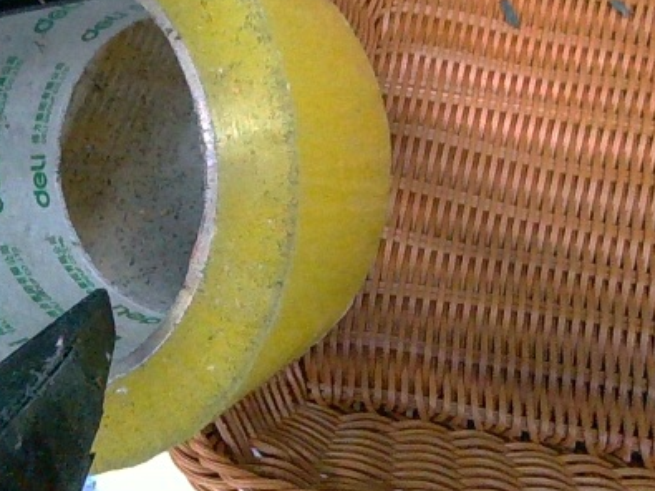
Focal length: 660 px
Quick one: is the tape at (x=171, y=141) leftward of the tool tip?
yep

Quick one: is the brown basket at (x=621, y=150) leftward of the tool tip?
nope

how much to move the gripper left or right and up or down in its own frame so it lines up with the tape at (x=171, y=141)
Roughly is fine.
3 inches left / 3 inches down

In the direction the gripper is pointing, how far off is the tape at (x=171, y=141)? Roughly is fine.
8 inches

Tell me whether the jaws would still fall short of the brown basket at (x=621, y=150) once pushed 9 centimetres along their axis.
yep

